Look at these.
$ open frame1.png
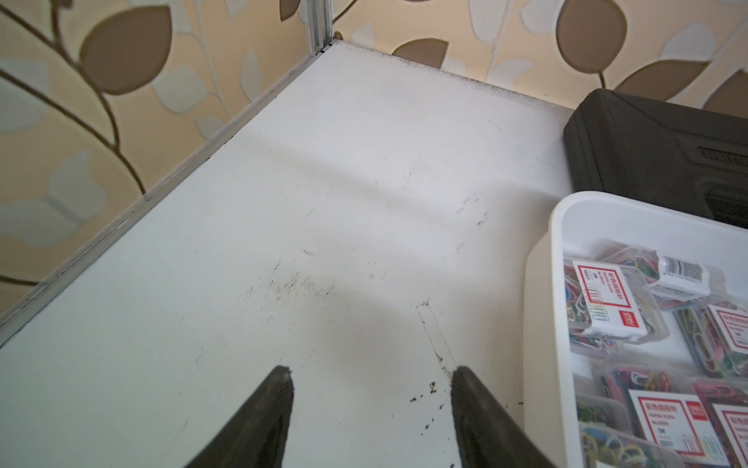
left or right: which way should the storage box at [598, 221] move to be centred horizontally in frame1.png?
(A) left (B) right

A

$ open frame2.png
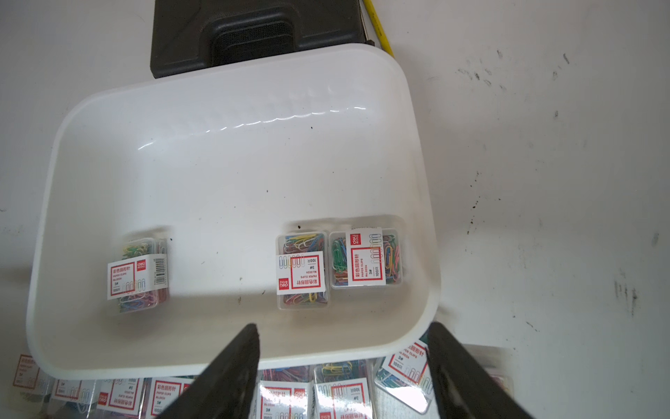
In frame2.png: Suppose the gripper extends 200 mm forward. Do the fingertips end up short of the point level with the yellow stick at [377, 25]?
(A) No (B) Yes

B

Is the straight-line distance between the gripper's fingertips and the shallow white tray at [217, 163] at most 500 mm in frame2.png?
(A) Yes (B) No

A

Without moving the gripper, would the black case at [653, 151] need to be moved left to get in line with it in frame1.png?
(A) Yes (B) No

A

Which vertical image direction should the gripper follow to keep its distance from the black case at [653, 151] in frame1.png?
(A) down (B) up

A

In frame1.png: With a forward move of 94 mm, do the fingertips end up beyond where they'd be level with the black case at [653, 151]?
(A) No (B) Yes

A

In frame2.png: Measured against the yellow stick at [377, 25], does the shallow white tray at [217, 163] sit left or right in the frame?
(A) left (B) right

A

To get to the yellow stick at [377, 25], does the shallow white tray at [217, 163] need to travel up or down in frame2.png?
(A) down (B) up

B

